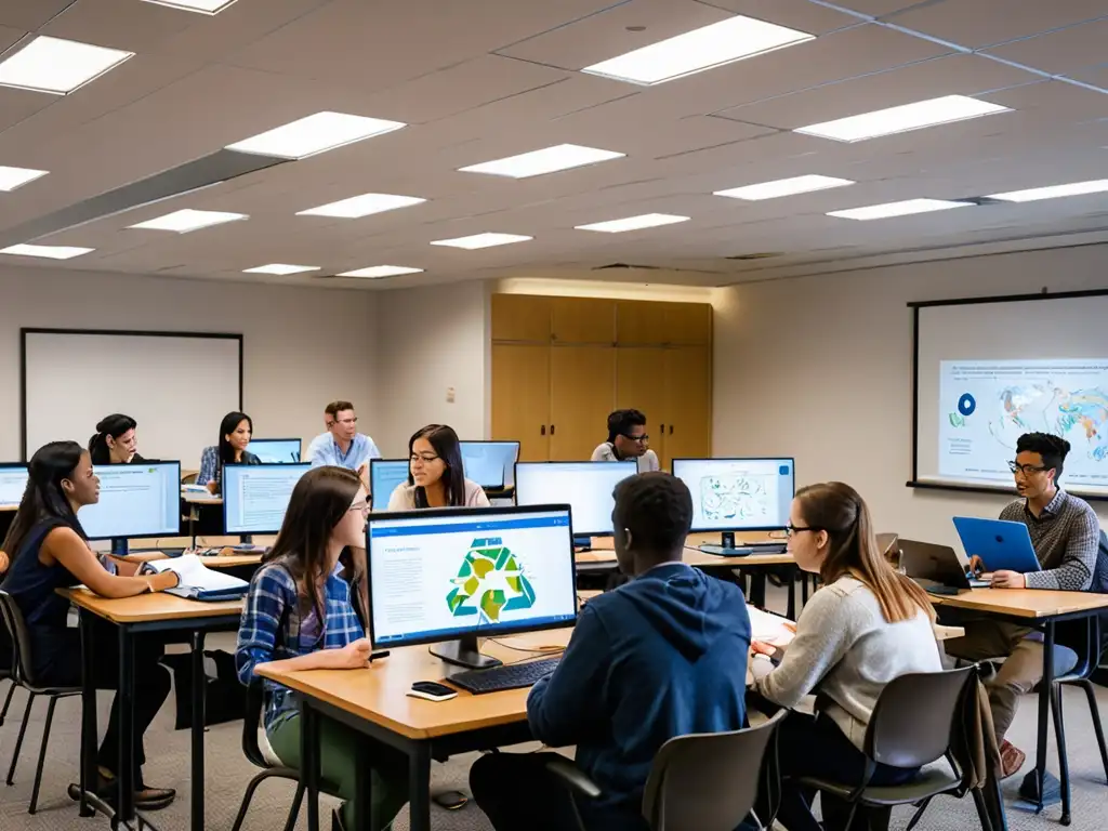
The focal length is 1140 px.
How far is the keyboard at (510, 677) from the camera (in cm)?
291.2
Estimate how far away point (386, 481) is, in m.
6.387
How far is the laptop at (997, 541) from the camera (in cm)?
463.3
